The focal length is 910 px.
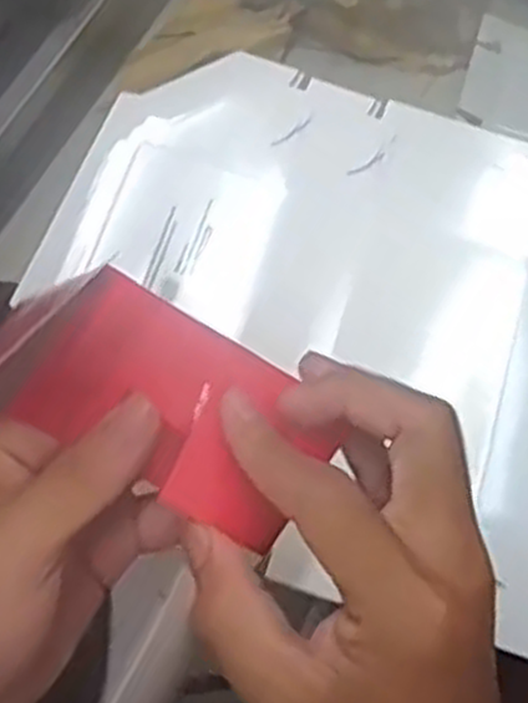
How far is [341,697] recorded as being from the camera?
0.28 m

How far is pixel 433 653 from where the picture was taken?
0.28 m

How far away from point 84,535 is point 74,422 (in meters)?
0.05

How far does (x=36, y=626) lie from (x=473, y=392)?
33.2 cm

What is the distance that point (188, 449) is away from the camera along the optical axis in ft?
1.04

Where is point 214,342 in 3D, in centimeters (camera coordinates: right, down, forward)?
(-1.7, -0.5, 32.8)

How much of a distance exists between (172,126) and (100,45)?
63.1cm

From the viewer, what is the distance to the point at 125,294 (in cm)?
31.2

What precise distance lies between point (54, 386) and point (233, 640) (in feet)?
0.32

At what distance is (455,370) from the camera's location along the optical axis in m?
0.58

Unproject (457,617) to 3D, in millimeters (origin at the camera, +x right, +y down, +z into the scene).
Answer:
(57, 75, 278)

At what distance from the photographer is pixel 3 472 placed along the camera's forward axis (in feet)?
1.04

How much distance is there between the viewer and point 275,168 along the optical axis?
61.4 cm

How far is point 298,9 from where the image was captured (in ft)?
3.74

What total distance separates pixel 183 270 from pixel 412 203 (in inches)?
6.34

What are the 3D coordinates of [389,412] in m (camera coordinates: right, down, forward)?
(0.042, 0.019, 0.306)

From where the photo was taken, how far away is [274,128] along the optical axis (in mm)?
620

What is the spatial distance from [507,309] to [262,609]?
1.112 feet
